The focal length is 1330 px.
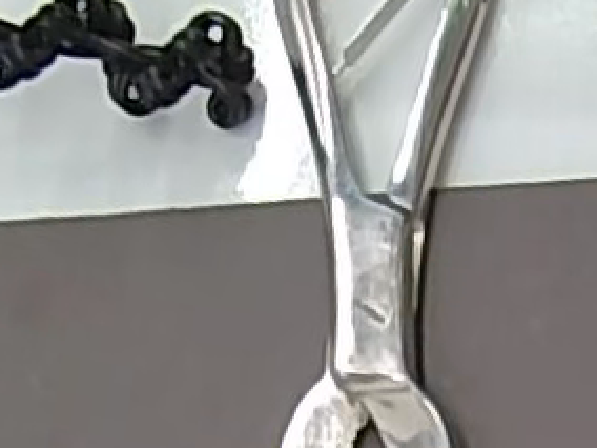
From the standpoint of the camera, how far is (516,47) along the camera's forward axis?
28.4 cm

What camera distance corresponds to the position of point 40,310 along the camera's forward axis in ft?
0.89

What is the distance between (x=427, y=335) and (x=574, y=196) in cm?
4.3

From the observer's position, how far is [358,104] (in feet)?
0.94

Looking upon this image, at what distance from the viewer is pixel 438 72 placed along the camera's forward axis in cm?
27.8

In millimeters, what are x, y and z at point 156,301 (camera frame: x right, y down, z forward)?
(-27, 15, 267)

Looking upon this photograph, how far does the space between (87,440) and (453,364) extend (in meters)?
0.07

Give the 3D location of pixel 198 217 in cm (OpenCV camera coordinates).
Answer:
(-2.0, -0.1, 27.6)

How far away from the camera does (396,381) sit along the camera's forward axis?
0.24 meters

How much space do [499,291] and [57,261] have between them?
89 mm

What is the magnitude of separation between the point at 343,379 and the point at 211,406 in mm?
27

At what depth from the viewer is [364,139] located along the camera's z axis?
0.929ft

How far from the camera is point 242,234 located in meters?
0.27

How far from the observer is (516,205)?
0.873 ft

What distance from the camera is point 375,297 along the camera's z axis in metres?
0.25

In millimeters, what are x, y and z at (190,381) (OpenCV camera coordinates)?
(-20, 30, 258)
